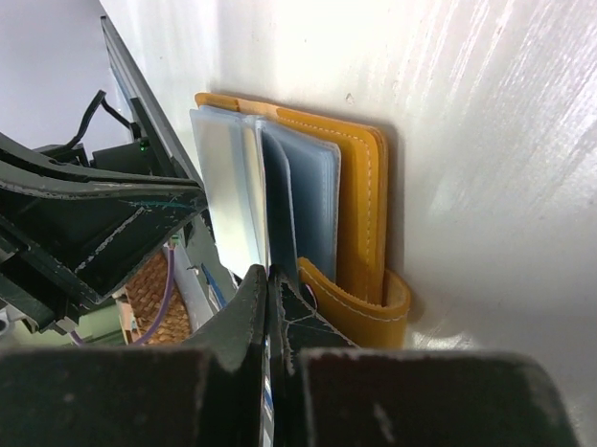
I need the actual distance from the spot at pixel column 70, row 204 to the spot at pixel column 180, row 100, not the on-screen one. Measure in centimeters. 13.2 cm.
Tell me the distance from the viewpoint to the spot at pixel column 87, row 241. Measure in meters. 0.212 m.
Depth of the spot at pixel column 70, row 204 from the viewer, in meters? 0.200 m.
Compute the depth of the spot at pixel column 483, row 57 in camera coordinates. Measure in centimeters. 7.8 cm.
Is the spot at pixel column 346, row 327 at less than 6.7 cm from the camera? No.
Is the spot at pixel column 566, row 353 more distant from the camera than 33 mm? Yes.
